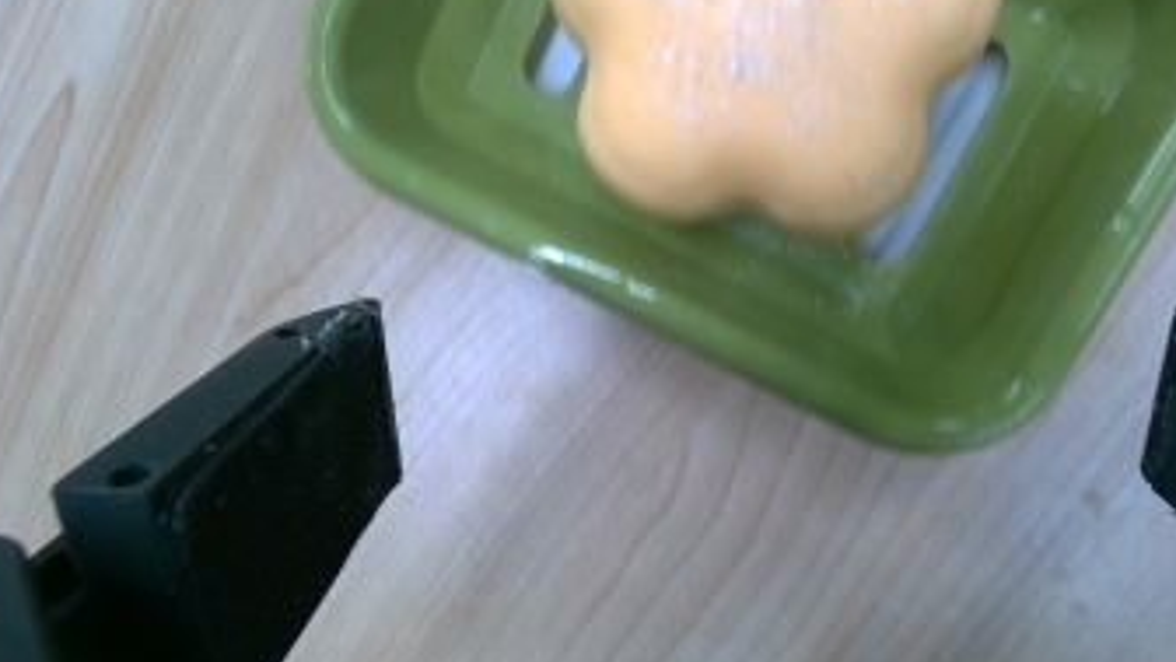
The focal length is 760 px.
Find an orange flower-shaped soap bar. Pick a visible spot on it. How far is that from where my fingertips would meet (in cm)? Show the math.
Where the fingertips would meet: pixel (757, 329), depth ~ 11.2 cm
Orange flower-shaped soap bar: pixel (775, 15), depth ~ 9.7 cm
Ahead = object depth - fingertip depth = 9.7 - 11.2 = -1.5 cm
Right of the fingertips ~ 0.1 cm
Down from the fingertips ~ -4.0 cm
Distance = sqrt(ahead**2 + right**2 + down**2) = sqrt((-1.5)**2 + 0.1**2 + (-4.0)**2) = 4.3 cm
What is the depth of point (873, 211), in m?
0.102
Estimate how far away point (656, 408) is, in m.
0.155
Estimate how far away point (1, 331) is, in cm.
16.6
